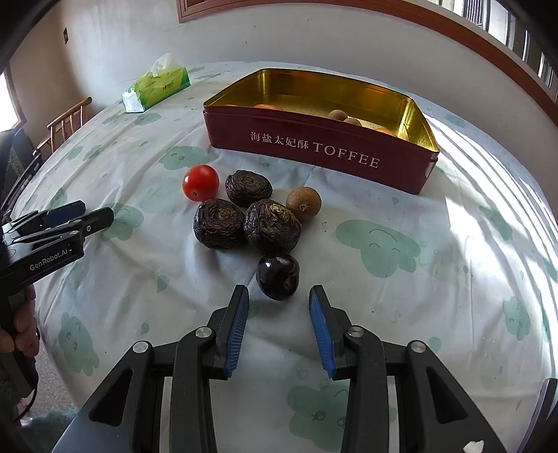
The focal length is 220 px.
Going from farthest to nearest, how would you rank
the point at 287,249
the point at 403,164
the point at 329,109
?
the point at 329,109
the point at 403,164
the point at 287,249

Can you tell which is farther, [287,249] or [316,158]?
[316,158]

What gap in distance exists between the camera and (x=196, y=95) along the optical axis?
0.328 m

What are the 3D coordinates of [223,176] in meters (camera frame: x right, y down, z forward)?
(-0.051, -0.056, 0.188)

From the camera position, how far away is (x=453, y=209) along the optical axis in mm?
167

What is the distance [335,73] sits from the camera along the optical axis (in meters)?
0.395

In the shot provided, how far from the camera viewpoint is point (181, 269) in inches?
5.40

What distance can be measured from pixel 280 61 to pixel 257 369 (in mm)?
797

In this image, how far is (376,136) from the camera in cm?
14.8

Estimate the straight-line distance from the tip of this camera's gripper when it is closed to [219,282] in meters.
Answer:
0.039

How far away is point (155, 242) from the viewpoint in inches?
5.89

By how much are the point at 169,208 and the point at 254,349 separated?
0.437ft

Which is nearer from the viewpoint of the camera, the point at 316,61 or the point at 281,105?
the point at 281,105

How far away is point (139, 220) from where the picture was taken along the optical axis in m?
0.162

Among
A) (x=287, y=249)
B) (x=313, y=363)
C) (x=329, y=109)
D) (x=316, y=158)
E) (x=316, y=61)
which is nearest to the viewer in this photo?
(x=313, y=363)

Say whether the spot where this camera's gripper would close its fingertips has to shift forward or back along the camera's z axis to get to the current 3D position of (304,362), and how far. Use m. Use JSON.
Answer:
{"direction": "back", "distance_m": 0.024}

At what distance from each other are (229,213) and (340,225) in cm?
8.1

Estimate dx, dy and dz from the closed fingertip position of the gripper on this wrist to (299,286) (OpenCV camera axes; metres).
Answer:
(0.012, -0.005, 0.002)

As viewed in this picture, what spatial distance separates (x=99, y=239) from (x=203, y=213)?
12.6 cm

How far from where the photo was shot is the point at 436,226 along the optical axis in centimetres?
15.5

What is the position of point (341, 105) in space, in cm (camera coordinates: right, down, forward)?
(9.8, -20.4, 27.9)

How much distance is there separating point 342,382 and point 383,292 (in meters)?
0.063

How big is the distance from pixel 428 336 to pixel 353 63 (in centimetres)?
69.0

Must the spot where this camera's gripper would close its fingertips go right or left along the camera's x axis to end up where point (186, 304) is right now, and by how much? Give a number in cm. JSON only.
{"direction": "left", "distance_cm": 6.0}

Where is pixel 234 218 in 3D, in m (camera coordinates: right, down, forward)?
(-0.028, -0.012, 0.137)

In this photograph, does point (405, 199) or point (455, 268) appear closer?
point (455, 268)

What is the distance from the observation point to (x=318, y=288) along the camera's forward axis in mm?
114
